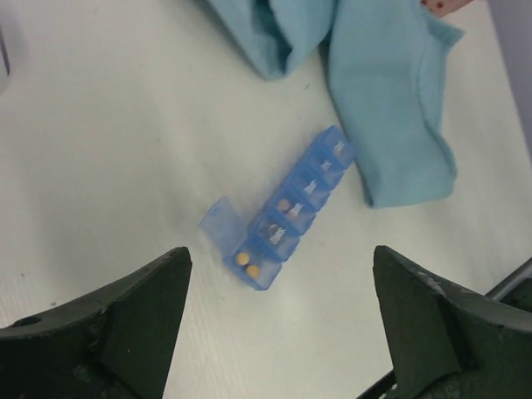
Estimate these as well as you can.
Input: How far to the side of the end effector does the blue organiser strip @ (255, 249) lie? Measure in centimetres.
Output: left by 2.0
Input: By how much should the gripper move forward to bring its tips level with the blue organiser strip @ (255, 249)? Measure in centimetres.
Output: 6.4
